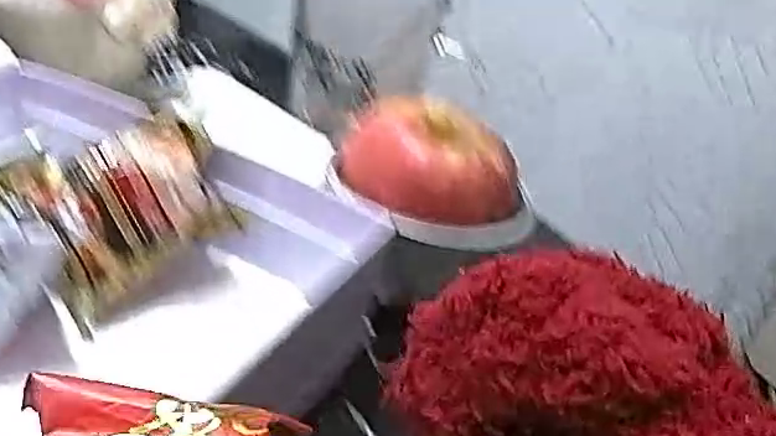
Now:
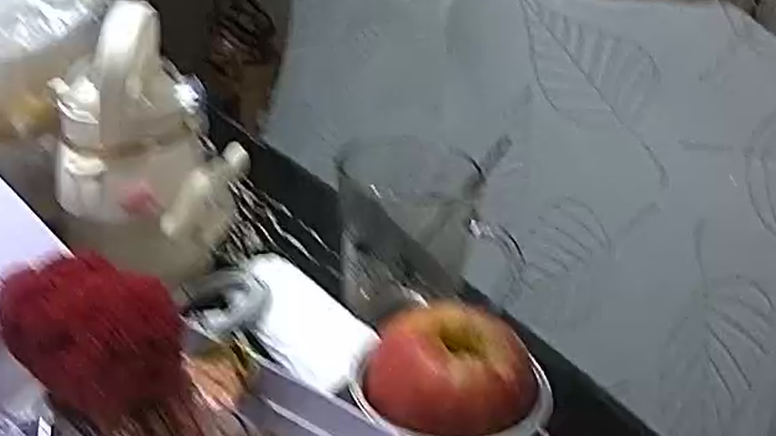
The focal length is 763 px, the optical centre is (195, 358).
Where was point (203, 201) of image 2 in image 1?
out of view
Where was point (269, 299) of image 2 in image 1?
[211, 106]
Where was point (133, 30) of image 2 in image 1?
out of view
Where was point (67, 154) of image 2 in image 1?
out of view
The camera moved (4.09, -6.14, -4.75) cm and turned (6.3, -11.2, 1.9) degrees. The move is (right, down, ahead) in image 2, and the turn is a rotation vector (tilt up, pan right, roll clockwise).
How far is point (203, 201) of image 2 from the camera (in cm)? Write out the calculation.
In image 1: out of view, so can't triangulate
Depth ≈ 45.7 cm
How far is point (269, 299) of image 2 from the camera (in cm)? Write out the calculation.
In image 1: (211, 106)
Lens distortion: too large to triangulate
Depth ≈ 46.5 cm
